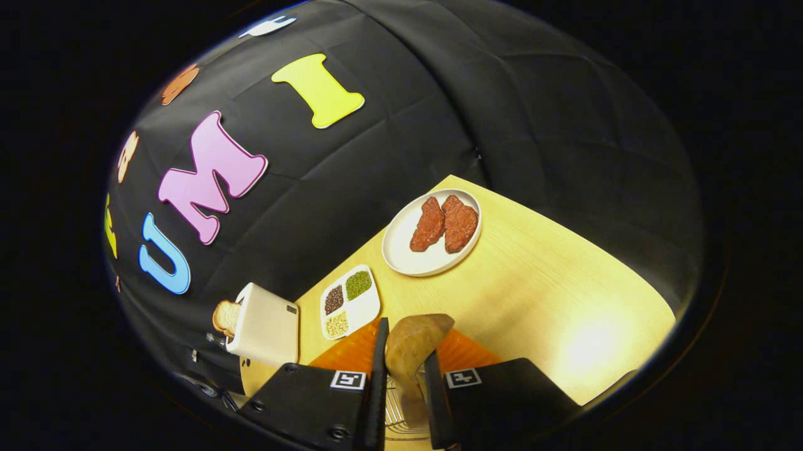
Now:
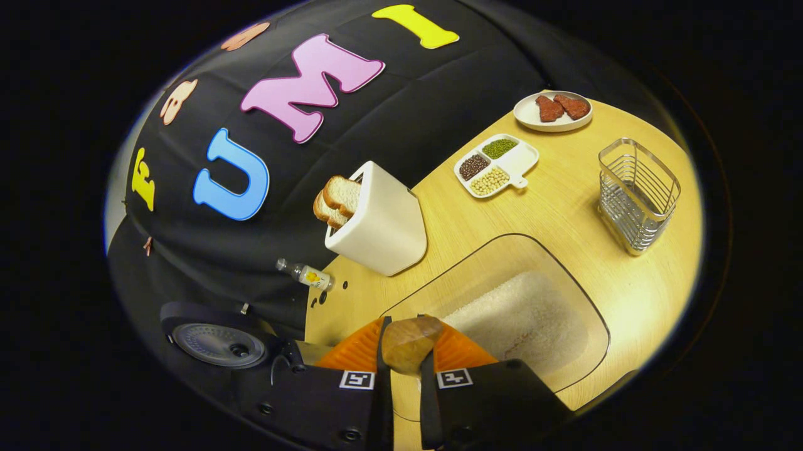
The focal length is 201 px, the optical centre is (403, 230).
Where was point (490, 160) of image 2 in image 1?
[344, 300]
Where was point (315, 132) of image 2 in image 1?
[215, 236]
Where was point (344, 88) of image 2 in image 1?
[231, 192]
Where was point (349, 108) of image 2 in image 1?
[240, 212]
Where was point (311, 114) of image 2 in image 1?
[209, 218]
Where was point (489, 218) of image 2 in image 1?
hidden
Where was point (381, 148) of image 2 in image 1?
[273, 255]
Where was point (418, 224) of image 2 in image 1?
[282, 346]
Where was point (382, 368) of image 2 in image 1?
on the gripper
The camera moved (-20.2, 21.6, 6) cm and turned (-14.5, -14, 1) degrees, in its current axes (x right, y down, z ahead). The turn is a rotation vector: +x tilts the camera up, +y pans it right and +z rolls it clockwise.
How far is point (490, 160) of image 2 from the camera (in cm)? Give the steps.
In image 1: (344, 300)
Lens distortion: too large to triangulate
Depth by eye ≈ 36.2 cm
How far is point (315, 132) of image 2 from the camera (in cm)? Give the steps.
In image 1: (215, 236)
Lens distortion: too large to triangulate
Depth by eye ≈ 45.8 cm
